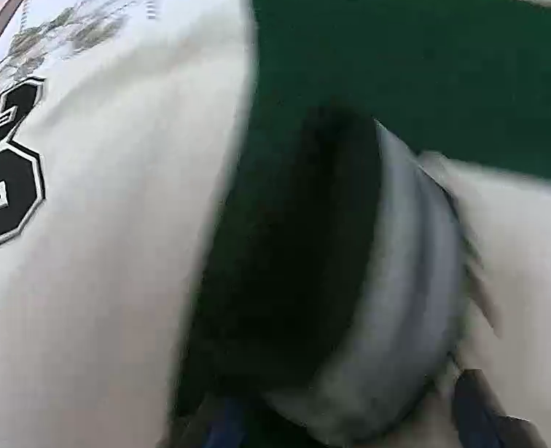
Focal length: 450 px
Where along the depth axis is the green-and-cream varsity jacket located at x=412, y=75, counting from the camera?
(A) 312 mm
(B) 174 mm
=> (B)
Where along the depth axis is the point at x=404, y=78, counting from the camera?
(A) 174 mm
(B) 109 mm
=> (A)
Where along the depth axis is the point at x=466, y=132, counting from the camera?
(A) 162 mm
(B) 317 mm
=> (A)
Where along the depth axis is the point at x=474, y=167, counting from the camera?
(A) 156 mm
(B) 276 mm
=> (A)
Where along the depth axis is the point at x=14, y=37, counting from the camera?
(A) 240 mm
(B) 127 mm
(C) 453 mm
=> (A)
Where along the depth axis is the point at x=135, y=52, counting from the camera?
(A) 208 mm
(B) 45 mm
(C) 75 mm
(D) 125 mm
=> (A)
